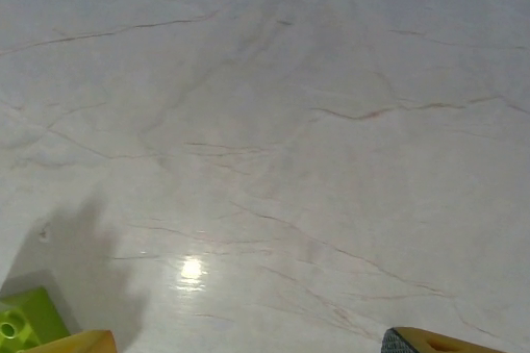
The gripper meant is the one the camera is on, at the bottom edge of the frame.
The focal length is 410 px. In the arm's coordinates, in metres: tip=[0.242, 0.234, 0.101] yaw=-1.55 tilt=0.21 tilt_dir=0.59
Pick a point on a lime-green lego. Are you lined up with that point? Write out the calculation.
Lime-green lego: pixel (22, 321)
Where the gripper would land: (271, 220)
Gap right in the picture ≈ -0.116 m
Gap up in the picture ≈ -0.049 m
Picture right, in the arm's axes = (cos(yaw), sin(yaw)) = (cos(-1.55), sin(-1.55)) = (0.021, -1.000)
Picture up, in the arm's axes = (-sin(yaw), cos(yaw)) = (1.000, 0.021)
Move = gap right * picture right + gap up * picture up = -0.116 * (0.021, -1.000) + (-0.049) * (1.000, 0.021) = (-0.051, 0.115) m
Goal = tip + move = (0.242, 0.234) + (-0.051, 0.115) = (0.191, 0.349) m
Length of the move = sqrt((-0.051)^2 + 0.115^2) = 0.126 m
Lined up (within 0.02 m)? 0.126 >= 0.02, so no
